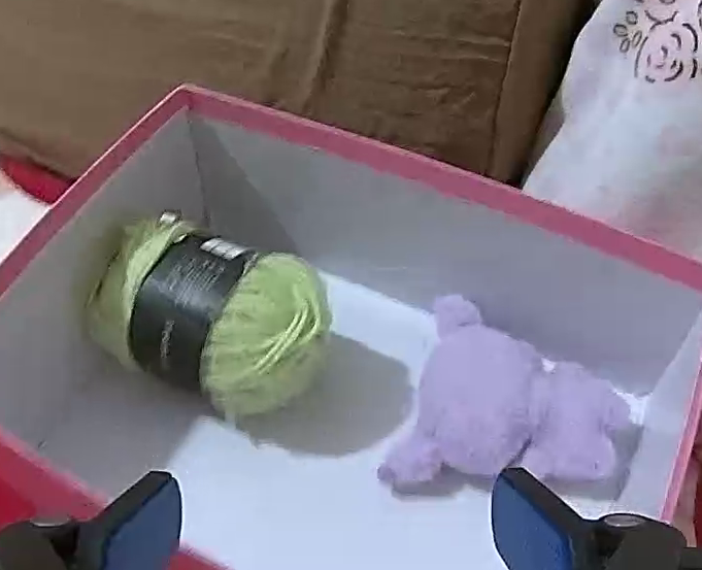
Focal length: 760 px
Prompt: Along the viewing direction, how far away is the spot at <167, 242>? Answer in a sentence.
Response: The spot at <167, 242> has a depth from the camera of 34.8 centimeters.

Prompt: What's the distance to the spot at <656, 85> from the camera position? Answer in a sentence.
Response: In this image, the depth of the spot at <656, 85> is roughly 30.5 centimeters.

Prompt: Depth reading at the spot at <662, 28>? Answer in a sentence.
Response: The distance from the camera to the spot at <662, 28> is 29.9 centimeters.

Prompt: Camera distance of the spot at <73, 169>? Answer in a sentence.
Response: The spot at <73, 169> sits 46.0 centimeters from the camera.

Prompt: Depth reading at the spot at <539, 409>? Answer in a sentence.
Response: The camera depth at the spot at <539, 409> is 33.8 centimeters.

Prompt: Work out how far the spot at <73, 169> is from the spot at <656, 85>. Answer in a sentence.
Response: The spot at <656, 85> lies at a distance from the spot at <73, 169> of about 34.1 centimeters.

